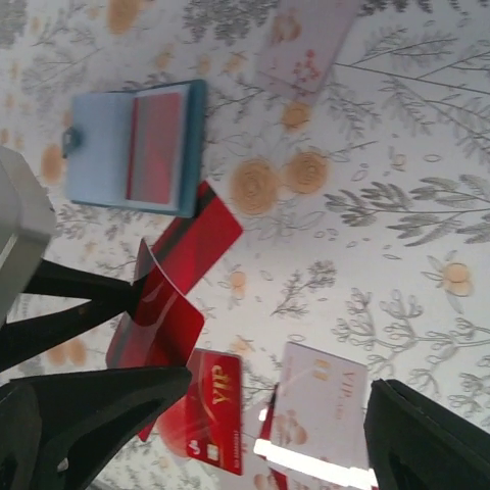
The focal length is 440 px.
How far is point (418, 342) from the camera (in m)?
0.237
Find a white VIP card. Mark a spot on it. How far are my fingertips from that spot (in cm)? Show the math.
Where the fingertips would meet: pixel (206, 404), depth ~ 9.5 cm
White VIP card: pixel (317, 424), depth ~ 27.3 cm
Ahead = object depth - fingertip depth = 27.3 - 9.5 = 17.8 cm
Right of the fingertips ~ 7.3 cm
Down from the fingertips ~ 7.6 cm
Total distance = sqrt(ahead**2 + right**2 + down**2) = sqrt(17.8**2 + 7.3**2 + 7.6**2) = 20.7 cm
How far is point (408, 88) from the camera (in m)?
0.239
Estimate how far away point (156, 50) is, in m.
0.364
